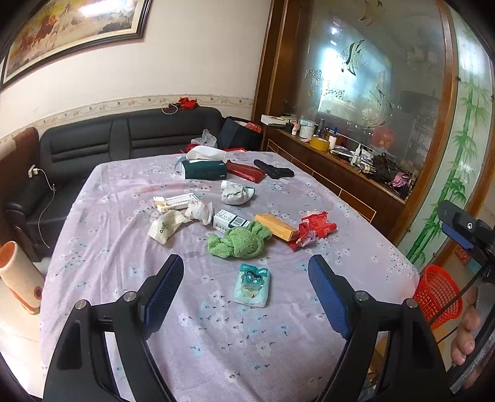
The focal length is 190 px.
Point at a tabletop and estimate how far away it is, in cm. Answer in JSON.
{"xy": [124, 247], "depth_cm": 33.1}
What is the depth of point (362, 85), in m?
0.732
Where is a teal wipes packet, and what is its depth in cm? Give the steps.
Location: (252, 284)
Endpoints: (235, 282), (269, 290)
Span in pixels = sqrt((269 - 235)^2 + (290 - 282)^2) = 35 px
True span: about 5.8 cm
Depth = focal length * true span / span in pixels = 190 * 5.8 / 35 = 31.5 cm
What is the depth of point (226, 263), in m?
0.357
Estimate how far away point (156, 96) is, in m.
1.376
